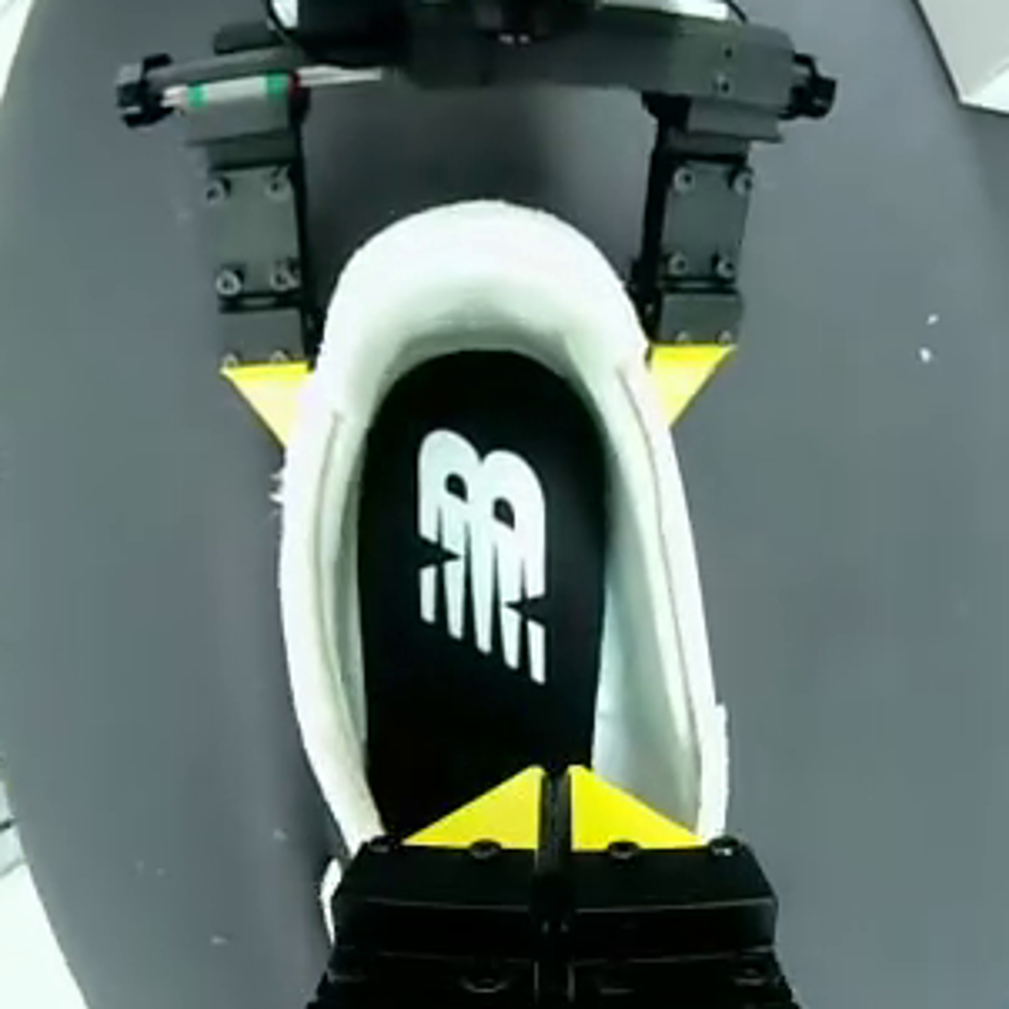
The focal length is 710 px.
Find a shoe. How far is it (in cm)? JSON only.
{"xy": [492, 593], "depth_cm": 16.4}
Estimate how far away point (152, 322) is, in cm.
19.4
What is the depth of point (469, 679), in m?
0.164
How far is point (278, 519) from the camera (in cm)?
19.8
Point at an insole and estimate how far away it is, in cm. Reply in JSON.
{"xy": [482, 469], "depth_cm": 16.3}
